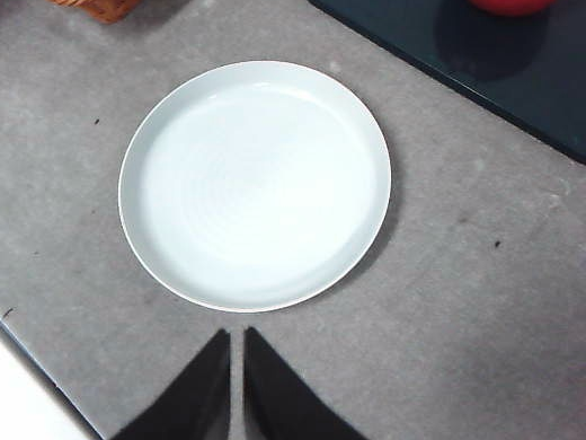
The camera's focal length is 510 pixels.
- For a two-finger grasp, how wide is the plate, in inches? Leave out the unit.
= 7.3
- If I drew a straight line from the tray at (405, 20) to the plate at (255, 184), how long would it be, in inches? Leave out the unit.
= 6.6
